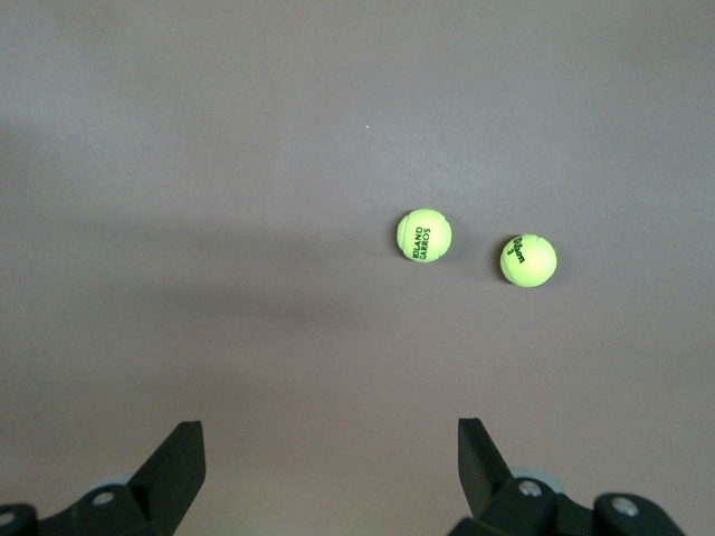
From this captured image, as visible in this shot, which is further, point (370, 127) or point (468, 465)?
point (370, 127)

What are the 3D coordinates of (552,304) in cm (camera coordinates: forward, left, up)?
(59.7, -26.7, -4.8)

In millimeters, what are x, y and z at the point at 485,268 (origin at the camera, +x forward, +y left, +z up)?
(591, -171, 2)

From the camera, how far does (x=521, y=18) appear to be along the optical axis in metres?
0.540

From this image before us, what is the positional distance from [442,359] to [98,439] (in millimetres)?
517

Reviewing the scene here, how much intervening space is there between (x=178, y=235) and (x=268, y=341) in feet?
0.625

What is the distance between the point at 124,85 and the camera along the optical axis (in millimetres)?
556

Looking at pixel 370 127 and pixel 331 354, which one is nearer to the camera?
pixel 370 127

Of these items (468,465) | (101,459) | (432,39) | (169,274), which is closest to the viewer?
(468,465)

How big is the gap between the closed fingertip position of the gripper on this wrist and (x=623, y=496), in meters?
0.097

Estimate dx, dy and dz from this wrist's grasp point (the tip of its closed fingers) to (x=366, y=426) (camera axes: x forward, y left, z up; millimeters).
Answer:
(461, -21, -167)

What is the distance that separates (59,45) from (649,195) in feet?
2.611

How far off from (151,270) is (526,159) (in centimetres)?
52.8

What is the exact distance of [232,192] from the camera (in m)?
0.576

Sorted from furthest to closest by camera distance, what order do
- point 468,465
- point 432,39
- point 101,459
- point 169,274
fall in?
point 101,459 → point 169,274 → point 432,39 → point 468,465

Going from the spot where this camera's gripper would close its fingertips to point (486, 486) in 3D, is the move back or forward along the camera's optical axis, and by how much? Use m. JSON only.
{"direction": "back", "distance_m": 0.049}

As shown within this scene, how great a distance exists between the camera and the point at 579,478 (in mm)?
636

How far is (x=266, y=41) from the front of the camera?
54.6 cm

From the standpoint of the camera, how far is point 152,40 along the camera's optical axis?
547 millimetres

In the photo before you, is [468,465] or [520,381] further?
[520,381]

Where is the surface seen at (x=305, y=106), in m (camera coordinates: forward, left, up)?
(0.559, 0.071, 0.212)

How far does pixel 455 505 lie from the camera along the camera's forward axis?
25.34 inches

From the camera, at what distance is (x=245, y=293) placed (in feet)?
1.956

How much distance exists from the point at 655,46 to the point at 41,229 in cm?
84.2

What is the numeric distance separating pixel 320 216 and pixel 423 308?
191mm

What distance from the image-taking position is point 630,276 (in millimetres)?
591

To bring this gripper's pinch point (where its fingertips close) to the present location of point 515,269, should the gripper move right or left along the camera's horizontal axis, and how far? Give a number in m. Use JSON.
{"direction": "right", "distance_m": 0.206}
